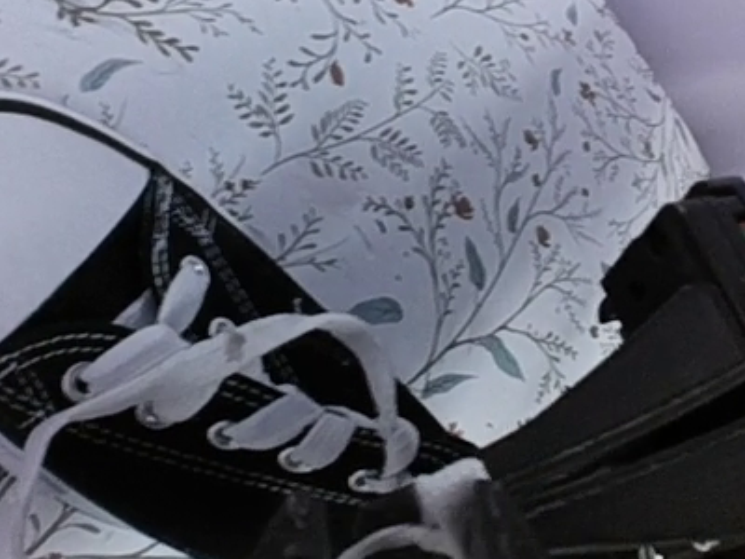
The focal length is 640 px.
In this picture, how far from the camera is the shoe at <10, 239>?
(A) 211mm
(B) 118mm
(B) 118mm
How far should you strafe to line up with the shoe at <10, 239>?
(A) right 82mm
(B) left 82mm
(B) left 82mm
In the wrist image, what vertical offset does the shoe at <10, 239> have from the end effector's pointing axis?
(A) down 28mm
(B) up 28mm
(B) up 28mm
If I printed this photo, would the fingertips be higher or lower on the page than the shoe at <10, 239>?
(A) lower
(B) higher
(A) lower
